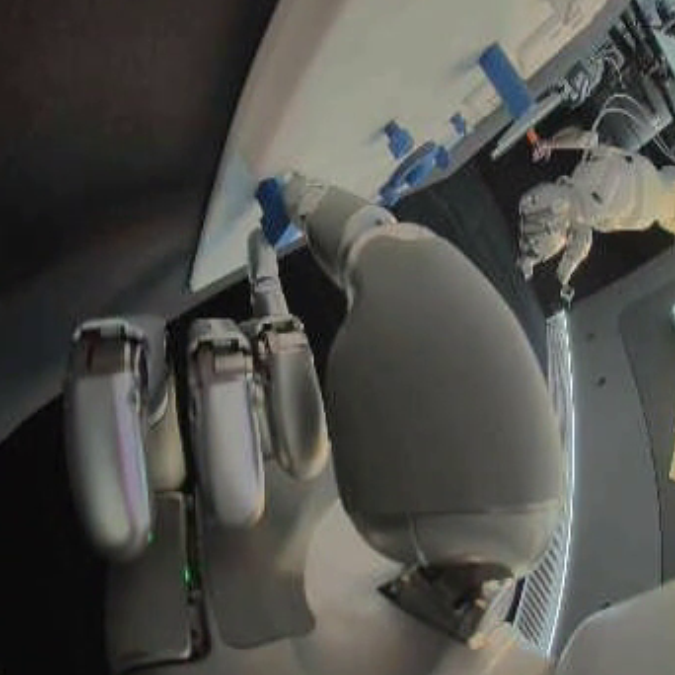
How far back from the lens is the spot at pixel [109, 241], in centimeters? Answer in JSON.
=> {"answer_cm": 8.1}
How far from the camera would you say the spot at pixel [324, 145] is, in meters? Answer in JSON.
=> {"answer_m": 0.098}
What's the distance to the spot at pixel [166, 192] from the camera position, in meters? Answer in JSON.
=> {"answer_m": 0.085}
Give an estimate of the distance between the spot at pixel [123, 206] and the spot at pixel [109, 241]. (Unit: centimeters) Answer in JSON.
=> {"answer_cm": 1.8}
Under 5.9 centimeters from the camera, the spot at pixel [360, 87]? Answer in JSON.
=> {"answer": false}
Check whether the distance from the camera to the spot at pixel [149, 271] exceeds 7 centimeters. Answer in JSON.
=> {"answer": true}
